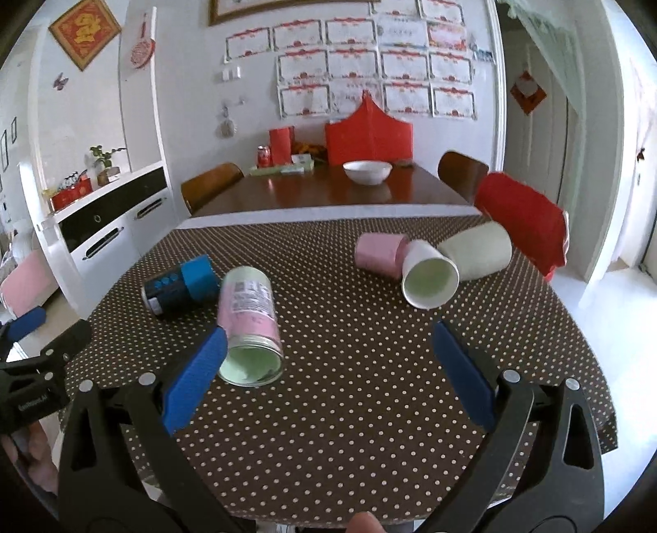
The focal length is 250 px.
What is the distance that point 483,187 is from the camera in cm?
73.9

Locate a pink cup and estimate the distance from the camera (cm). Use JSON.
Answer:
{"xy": [380, 254], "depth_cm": 35.2}

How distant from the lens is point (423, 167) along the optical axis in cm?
133.6

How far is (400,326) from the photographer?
295 mm

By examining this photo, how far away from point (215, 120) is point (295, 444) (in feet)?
5.17

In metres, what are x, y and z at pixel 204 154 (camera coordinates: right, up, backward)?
(-0.778, 0.616, -1.355)

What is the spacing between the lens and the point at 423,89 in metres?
1.11

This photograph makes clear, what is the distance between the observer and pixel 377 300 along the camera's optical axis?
1.104ft

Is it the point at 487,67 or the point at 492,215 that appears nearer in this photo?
the point at 492,215

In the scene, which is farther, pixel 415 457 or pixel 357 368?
pixel 357 368

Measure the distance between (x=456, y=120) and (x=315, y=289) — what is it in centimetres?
137.1

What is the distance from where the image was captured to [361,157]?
114.1 centimetres

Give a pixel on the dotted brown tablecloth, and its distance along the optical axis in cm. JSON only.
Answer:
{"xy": [353, 349], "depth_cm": 27.0}

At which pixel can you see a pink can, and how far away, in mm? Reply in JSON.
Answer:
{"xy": [248, 323], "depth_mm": 223}

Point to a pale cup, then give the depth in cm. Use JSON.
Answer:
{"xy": [478, 250], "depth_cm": 31.8}

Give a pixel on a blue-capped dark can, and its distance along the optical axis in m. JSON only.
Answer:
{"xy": [180, 285], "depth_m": 0.303}

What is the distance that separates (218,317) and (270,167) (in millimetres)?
992

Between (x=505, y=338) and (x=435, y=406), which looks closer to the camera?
(x=435, y=406)

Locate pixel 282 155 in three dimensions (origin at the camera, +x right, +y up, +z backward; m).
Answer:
(-0.240, 0.494, -1.201)

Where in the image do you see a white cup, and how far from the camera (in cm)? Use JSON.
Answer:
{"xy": [429, 281], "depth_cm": 32.0}

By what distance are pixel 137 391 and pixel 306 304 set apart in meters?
0.29

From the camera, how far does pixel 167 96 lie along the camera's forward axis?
3.741ft

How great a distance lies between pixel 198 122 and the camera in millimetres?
1249
